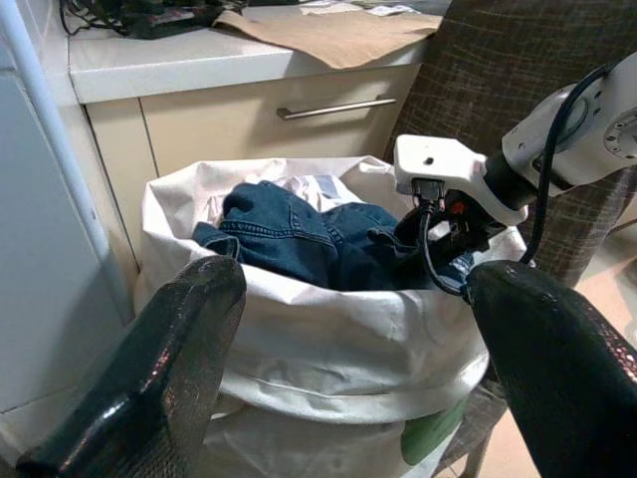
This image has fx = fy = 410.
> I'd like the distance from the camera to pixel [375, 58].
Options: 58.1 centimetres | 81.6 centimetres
58.1 centimetres
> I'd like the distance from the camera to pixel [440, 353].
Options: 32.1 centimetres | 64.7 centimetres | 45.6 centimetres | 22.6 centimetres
32.1 centimetres
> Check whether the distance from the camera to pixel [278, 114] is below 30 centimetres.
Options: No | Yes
No
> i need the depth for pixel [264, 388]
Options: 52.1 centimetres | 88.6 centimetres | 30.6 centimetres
30.6 centimetres
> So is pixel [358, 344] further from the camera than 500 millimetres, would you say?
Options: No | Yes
No
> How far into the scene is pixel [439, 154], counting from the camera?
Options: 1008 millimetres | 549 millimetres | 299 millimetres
299 millimetres
